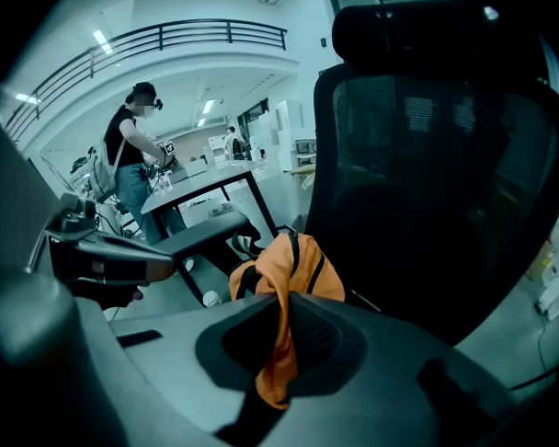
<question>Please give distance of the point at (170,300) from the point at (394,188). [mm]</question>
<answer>Looks like 1534 mm.</answer>
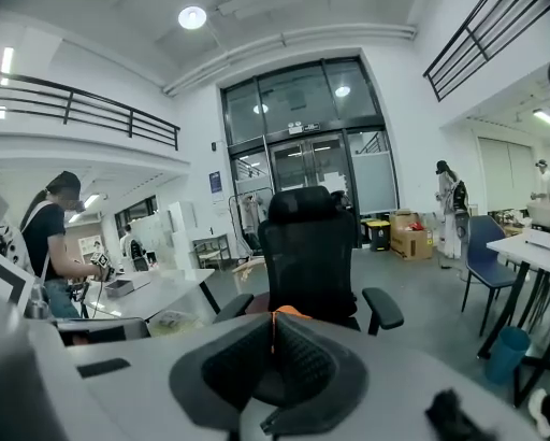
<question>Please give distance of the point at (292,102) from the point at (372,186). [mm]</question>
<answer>Looks like 2534 mm.</answer>
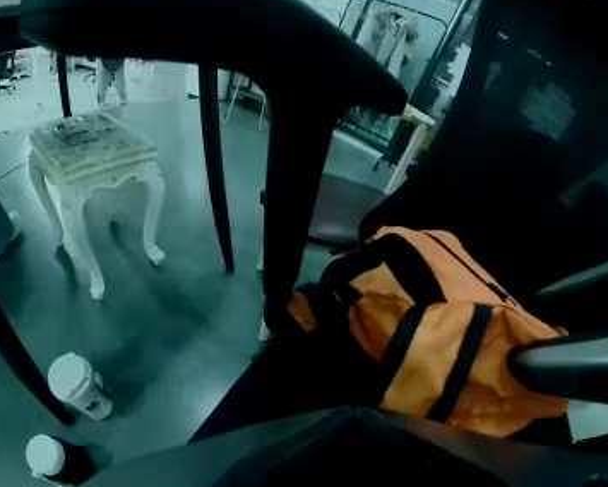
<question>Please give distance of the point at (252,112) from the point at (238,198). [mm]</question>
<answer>Looks like 2051 mm.</answer>
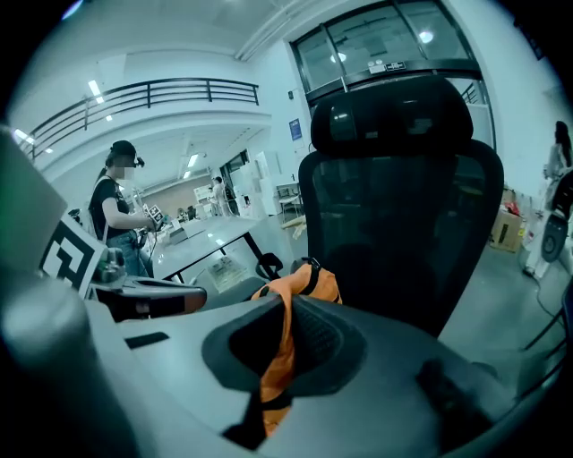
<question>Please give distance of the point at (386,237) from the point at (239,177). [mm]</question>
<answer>Looks like 5553 mm.</answer>
